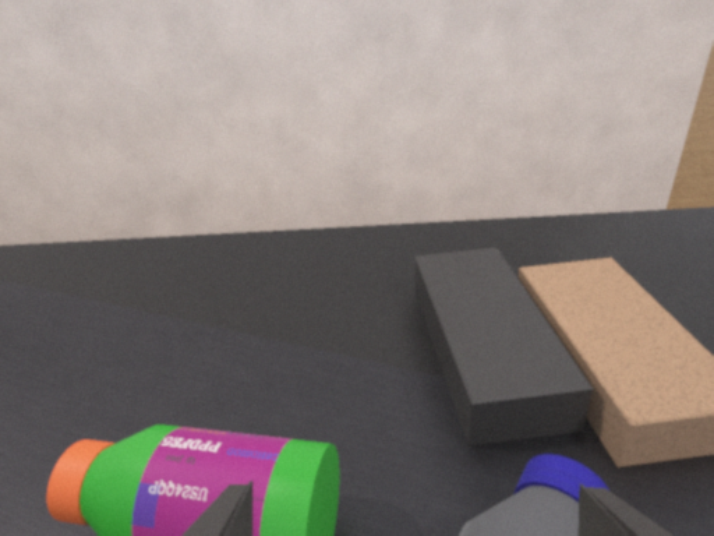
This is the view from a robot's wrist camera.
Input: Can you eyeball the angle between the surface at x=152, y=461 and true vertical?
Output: about 81 deg
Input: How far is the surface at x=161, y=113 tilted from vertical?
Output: about 0 deg
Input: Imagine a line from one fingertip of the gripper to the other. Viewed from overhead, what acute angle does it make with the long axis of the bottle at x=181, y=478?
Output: about 10 deg
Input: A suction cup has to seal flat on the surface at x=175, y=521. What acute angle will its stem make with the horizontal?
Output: about 39 deg
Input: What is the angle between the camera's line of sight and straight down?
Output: about 58 deg
